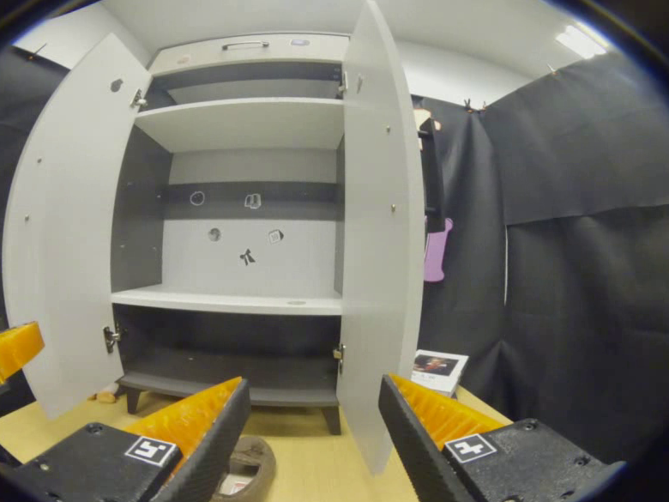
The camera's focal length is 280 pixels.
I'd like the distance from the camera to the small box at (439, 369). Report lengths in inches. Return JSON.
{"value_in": 32.8}
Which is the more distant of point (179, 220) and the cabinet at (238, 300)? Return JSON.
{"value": "point (179, 220)"}
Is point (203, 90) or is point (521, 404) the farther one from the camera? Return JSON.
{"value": "point (521, 404)"}
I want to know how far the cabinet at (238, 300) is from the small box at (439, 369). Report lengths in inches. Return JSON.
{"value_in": 28.7}
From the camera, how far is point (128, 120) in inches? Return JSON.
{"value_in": 18.9}
